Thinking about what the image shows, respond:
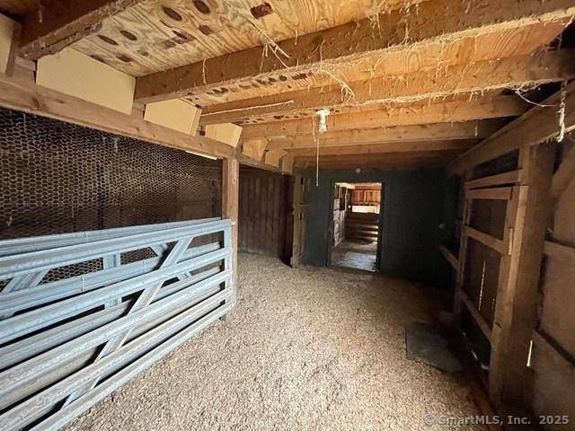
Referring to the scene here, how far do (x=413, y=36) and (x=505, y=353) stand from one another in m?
1.86

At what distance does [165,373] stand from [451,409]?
1837 millimetres

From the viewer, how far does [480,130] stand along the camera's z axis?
1.82m

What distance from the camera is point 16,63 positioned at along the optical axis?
960 mm

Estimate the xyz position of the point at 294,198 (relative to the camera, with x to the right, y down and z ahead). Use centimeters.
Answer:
(12, -29, 406)

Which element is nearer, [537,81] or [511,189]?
[537,81]

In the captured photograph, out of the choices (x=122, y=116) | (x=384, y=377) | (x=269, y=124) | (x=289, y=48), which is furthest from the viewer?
(x=269, y=124)

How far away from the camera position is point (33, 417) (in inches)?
41.6

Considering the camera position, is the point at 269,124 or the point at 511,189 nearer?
the point at 511,189

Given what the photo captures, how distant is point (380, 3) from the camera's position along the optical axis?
0.71 metres

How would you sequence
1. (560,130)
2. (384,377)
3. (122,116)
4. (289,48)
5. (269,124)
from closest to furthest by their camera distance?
(289,48) < (560,130) < (122,116) < (384,377) < (269,124)

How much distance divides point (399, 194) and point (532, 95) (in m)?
2.64

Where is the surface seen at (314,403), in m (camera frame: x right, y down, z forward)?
(0.16, 1.14, 1.40)

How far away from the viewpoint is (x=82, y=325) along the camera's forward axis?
3.98 feet

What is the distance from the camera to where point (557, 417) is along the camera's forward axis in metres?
1.18

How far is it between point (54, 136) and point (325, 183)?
3705mm

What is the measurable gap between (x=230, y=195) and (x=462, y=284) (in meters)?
2.52

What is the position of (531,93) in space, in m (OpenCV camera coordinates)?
(1.32, -0.66, 1.25)

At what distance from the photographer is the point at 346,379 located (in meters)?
1.59

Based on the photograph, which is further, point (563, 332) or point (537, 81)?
point (563, 332)

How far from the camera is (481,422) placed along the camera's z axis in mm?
1321

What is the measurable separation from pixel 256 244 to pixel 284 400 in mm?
3560

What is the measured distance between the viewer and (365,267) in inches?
175
